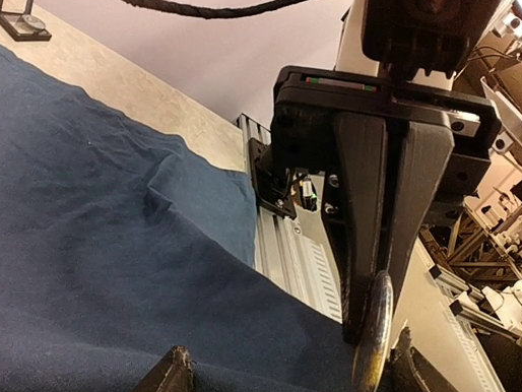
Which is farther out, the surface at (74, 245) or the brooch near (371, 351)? surface at (74, 245)
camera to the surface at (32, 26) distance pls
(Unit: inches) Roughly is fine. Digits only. 16
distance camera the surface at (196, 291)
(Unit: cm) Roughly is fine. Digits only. 28
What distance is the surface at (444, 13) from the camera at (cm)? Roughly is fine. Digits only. 7
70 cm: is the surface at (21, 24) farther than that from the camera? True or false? False.
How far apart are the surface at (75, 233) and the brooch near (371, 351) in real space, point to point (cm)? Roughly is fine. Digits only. 24
